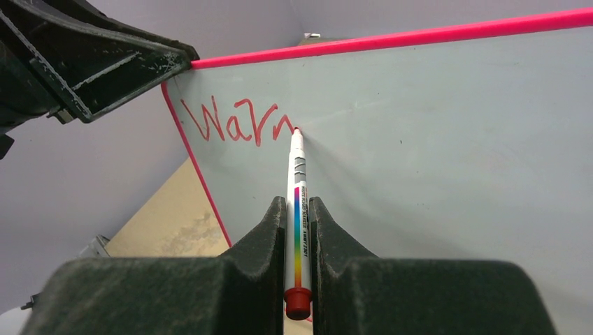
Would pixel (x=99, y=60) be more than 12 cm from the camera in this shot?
Yes.
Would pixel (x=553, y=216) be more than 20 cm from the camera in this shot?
No.
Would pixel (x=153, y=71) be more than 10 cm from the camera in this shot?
Yes.
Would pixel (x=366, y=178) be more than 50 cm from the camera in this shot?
No.
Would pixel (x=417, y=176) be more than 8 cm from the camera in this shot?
Yes.
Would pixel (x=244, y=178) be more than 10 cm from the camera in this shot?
Yes.
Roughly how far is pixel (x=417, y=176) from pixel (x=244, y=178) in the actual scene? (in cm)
15.3 cm.
